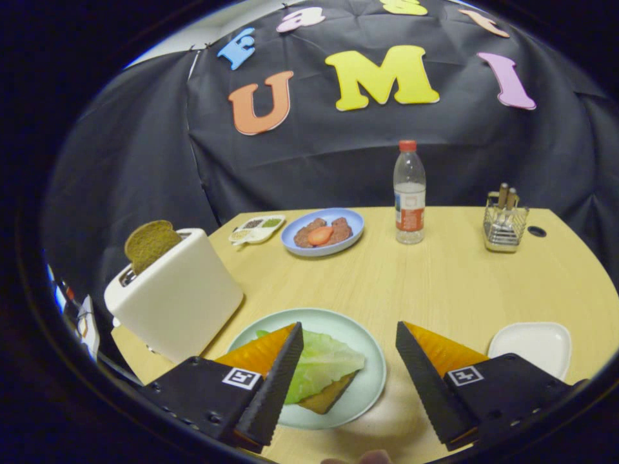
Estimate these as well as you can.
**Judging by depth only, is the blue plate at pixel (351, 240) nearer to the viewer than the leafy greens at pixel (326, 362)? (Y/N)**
N

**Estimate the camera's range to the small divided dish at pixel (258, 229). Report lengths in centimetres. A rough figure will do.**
65 cm

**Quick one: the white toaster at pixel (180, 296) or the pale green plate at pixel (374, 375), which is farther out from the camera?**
The white toaster

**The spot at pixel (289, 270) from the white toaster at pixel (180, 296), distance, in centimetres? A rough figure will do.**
25 cm

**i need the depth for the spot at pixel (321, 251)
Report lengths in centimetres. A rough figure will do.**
43 cm

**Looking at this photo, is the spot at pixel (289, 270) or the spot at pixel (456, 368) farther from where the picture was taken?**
The spot at pixel (289, 270)

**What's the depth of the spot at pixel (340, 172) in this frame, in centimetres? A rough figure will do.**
73 cm

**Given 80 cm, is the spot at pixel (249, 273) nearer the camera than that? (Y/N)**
Y

